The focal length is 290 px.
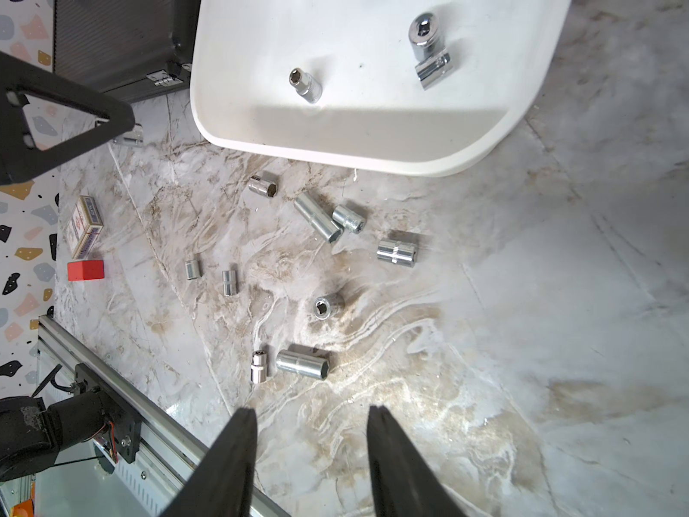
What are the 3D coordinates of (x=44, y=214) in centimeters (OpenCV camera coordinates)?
(-62.4, -8.5, 53.5)

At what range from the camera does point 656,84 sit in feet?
0.552

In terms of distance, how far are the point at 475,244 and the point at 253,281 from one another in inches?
7.96

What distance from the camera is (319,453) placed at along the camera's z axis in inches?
10.24

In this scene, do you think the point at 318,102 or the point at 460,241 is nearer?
the point at 460,241

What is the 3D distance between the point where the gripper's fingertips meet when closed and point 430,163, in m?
0.121

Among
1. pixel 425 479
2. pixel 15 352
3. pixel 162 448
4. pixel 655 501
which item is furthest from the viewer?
pixel 15 352

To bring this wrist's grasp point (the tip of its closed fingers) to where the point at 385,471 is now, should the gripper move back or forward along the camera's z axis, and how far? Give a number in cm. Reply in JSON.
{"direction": "back", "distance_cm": 1.9}

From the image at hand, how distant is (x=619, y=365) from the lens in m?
0.177

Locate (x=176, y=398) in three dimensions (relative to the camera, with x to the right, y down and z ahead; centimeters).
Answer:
(-21.7, 16.8, 35.2)

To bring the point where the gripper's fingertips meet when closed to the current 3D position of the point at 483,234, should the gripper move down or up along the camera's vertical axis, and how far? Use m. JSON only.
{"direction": "up", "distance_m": 0.065}

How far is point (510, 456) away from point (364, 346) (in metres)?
0.111

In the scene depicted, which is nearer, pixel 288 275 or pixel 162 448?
pixel 288 275

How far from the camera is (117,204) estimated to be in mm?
405

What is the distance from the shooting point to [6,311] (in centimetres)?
51.1

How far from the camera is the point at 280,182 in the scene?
0.273 meters

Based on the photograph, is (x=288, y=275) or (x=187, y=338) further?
(x=187, y=338)

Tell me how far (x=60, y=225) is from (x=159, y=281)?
1.124 ft

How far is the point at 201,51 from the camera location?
0.741 ft

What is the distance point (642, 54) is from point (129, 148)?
1.697 feet

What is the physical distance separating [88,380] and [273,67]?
53.3 cm

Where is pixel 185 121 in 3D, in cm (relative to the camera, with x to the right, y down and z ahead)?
(-19.4, -15.5, 33.2)

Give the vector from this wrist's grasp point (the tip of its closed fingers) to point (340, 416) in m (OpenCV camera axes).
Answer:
(0.006, 0.077, 0.155)

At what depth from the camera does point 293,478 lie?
273mm

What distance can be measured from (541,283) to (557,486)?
114 millimetres

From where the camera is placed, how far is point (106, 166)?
16.42 inches

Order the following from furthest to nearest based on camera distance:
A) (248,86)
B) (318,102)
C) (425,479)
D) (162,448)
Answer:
1. (162,448)
2. (248,86)
3. (318,102)
4. (425,479)
